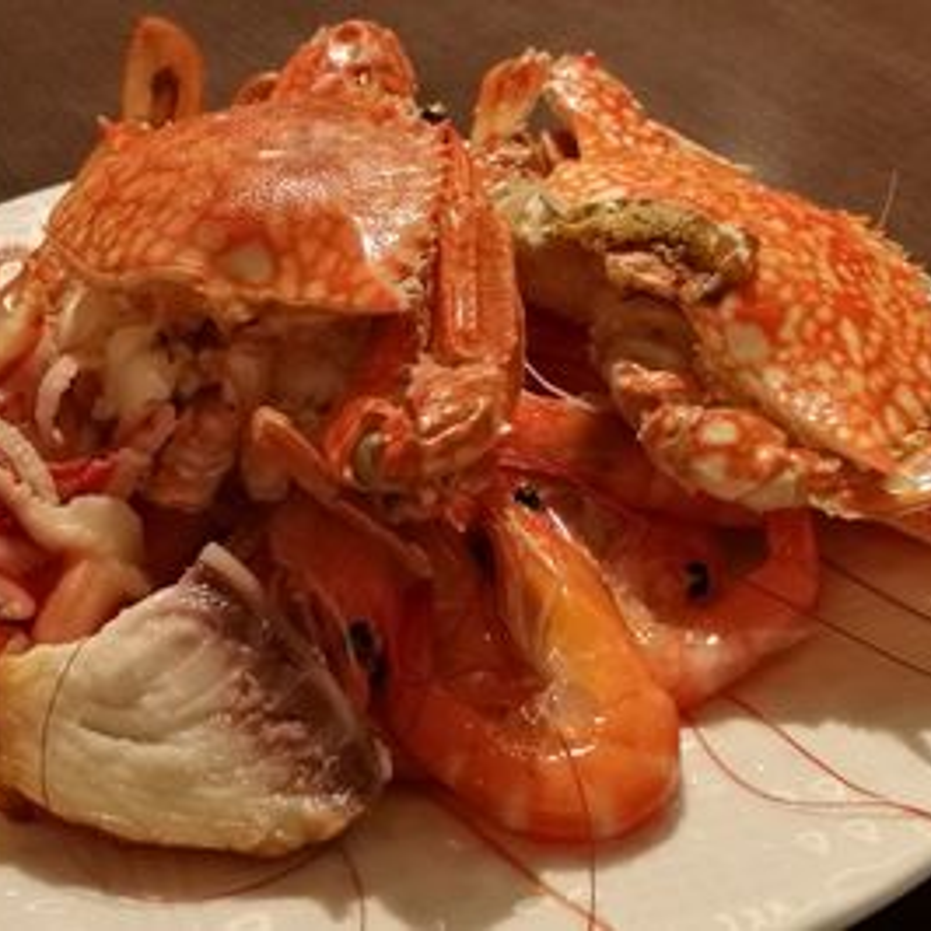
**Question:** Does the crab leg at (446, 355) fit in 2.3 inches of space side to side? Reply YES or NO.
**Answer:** YES.

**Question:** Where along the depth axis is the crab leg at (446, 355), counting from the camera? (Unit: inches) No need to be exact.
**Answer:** 16 inches.

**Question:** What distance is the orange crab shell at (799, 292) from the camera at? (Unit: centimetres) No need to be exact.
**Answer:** 42 centimetres.

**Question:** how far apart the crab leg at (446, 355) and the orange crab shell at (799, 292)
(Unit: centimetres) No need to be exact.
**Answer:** 7 centimetres.

